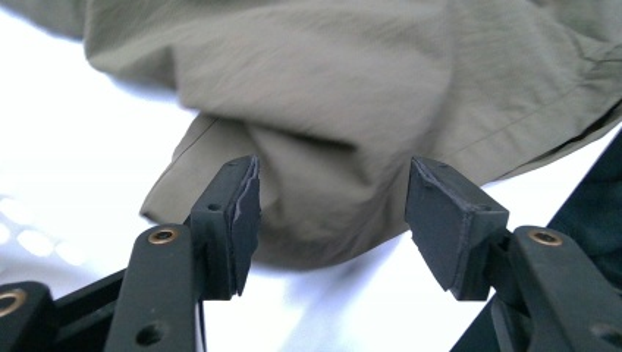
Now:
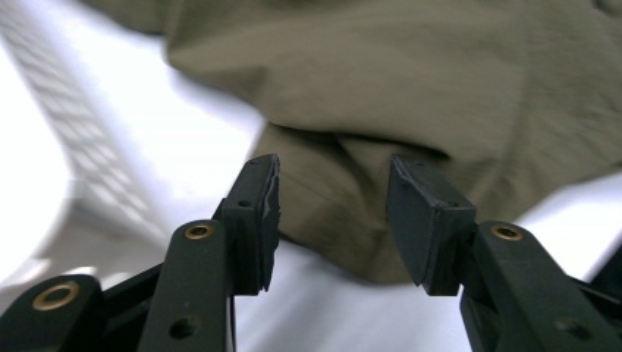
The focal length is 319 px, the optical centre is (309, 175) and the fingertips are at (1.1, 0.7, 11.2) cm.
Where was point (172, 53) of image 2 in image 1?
[93, 56]
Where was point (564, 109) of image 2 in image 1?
[492, 100]
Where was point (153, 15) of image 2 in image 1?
[72, 17]
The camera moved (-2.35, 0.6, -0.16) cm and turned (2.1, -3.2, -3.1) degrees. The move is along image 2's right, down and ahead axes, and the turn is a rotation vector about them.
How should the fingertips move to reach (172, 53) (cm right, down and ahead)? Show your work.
Same point in image 1: (93, 56)
Lens distortion: small
With the camera's turn undone = (93, 56) rotated by (-2.1, 3.2, 3.1) degrees = (127, 63)
Parallax in x = 127 - 172 = -45 px
Pixels from centre = 127 - 309 = -182 px
Depth = (focal length * move right - pixels from centre * move ahead) / parallax = (319 * (-2.35) - (-182) * (-0.16)) / (-45) = (-749.65 - 29.12) / (-45) = -778.77 / (-45) = 17.3 cm
Right of the camera = (x - centre x) * depth / focal length = (172 - 309) * 17.3 / 319 = -7.4 cm
Down from the camera = (y - centre y) * depth / focal length = (53 - 175) * 17.3 / 319 = -6.6 cm
From the fingertips = (right, down, depth) - fingertips = (-7.4, -6.6, 17.3) - (1.1, 0.7, 11.2) = (-8.5, -7.3, 6.1) cm
Between the fingers? no
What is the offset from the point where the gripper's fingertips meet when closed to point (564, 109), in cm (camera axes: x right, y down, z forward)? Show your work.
Same point in image 1: (492, 100)
Lens distortion: small
With the camera's turn undone = (492, 100) rotated by (-2.1, 3.2, 3.1) degrees = (519, 121)
Parallax in x = 519 - 564 = -45 px
Pixels from centre = 519 - 309 = 210 px
Depth = (focal length * move right - pixels from centre * move ahead) / parallax = (319 * (-2.35) - 210 * (-0.16)) / (-45) = (-749.65 - (-33.6)) / (-45) = -716.05 / (-45) = 15.9 cm
Right of the camera ≈ 12.9 cm
Down from the camera ≈ -3.3 cm
From the fingertips = (right, down, depth) - fingertips = (12.9, -3.3, 15.9) - (1.1, 0.7, 11.2) = (11.8, -4.0, 4.7) cm
Between the fingers? no
